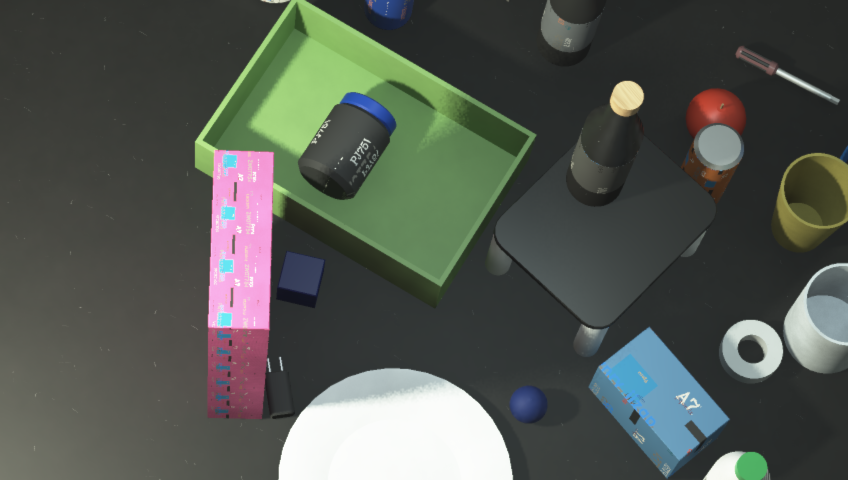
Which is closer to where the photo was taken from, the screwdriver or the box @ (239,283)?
The box, it seems.
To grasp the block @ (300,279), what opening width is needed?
About 0.04 metres across.
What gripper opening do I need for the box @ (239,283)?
Approximately 0.06 metres.
